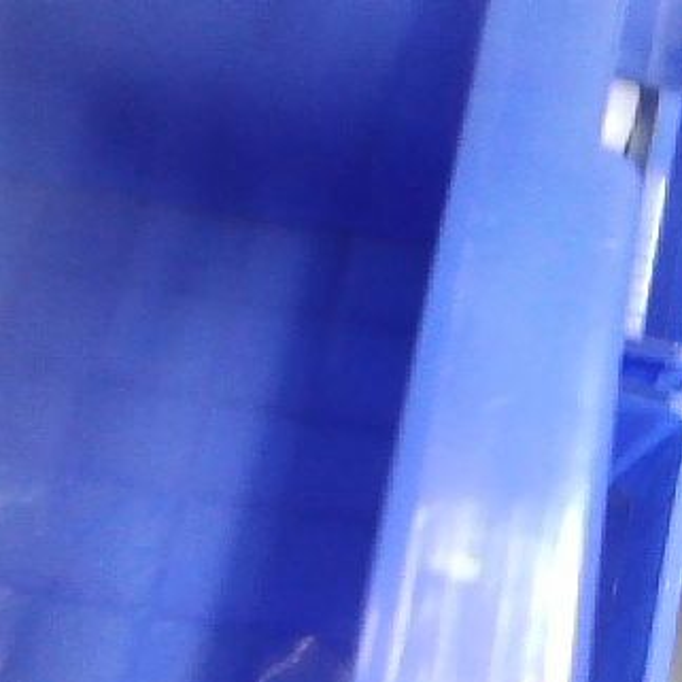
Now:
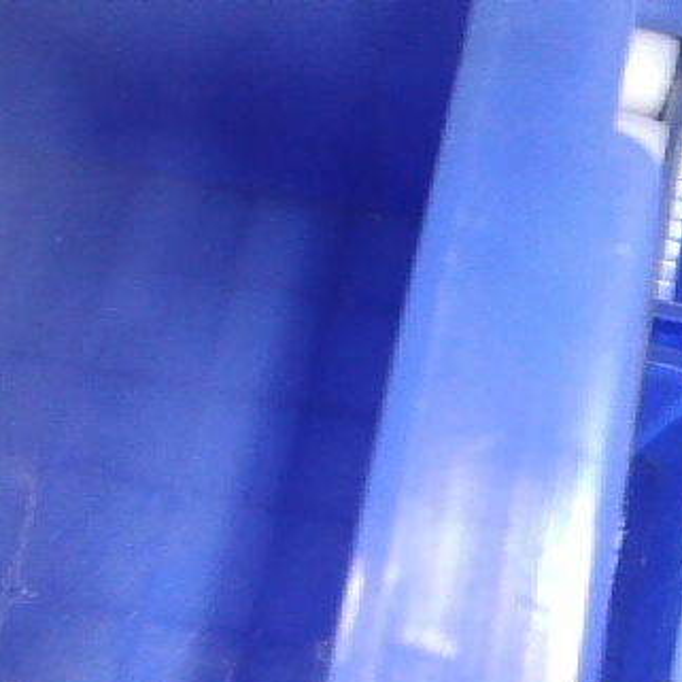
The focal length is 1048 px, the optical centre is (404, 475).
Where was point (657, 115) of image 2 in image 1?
[620, 158]
